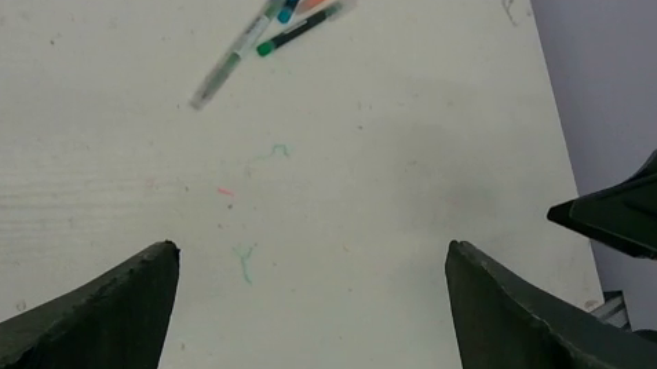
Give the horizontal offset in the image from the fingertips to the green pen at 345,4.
0.7 cm to the right
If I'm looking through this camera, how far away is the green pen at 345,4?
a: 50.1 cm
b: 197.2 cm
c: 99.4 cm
a
